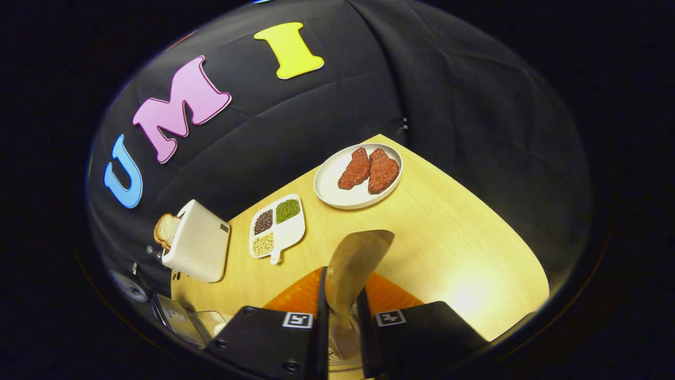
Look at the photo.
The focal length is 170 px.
**Does the point at column 315, row 282 appear closer to the camera than the point at column 308, row 206 in this picture?**
yes

**What's the difference between how far the point at column 321, row 111 is and how far the point at column 318, row 195 is from the camera? Roughly is fine.**
18 cm

**What is the depth value of the point at column 376, row 97? Roughly is fine.**
58 cm

**Tell me the distance from the viewpoint to the point at column 379, row 76. Roughly is fine.**
52 cm

**How far off is the point at column 383, row 162 from whoever took this picture? Roughly is fine.**
34 cm

**What's the spatial distance between the point at column 379, row 76 and the point at column 315, row 282? Roughly is fine.**
77 cm

